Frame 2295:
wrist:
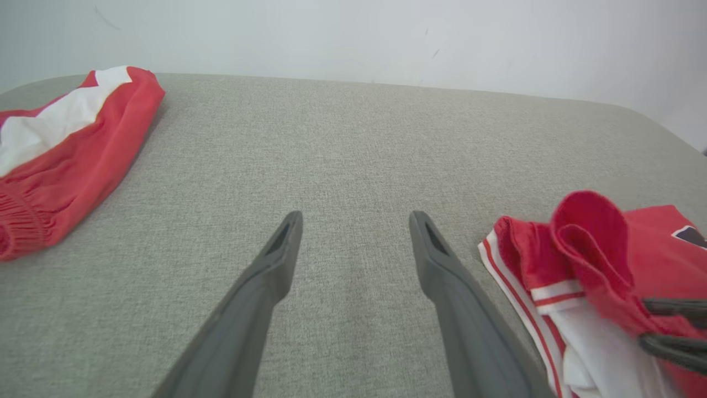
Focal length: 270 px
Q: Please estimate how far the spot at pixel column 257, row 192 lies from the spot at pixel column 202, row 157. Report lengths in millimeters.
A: 60 mm
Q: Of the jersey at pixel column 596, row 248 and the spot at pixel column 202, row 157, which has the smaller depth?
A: the jersey at pixel column 596, row 248
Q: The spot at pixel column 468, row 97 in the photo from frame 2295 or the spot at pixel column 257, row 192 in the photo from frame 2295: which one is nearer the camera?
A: the spot at pixel column 257, row 192 in the photo from frame 2295
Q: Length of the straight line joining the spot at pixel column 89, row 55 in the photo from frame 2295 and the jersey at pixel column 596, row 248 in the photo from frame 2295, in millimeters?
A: 688 mm
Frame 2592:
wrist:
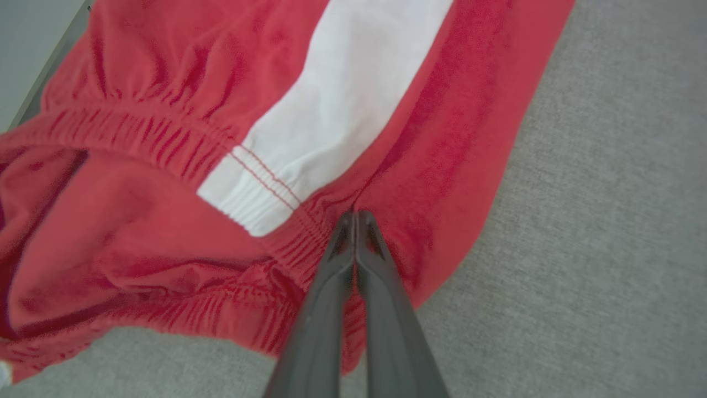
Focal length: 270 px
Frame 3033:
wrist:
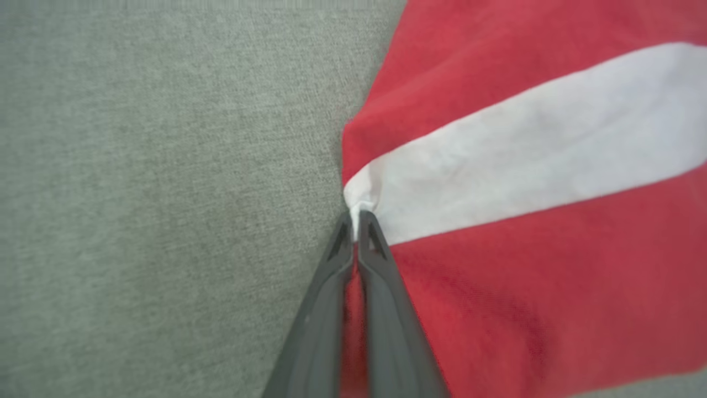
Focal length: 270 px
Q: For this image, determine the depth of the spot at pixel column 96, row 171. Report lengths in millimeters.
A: 84 mm
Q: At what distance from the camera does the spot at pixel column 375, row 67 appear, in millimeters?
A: 116 mm
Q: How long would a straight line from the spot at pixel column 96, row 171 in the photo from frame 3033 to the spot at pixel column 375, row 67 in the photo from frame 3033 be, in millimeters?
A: 108 mm
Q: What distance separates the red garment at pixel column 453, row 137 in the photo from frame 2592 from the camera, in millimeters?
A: 104 mm
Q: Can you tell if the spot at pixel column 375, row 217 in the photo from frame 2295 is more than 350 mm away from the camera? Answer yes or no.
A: no
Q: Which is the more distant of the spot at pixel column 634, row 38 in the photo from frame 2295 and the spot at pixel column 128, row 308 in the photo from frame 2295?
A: the spot at pixel column 634, row 38 in the photo from frame 2295
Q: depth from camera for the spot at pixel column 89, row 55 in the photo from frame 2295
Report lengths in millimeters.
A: 430 mm
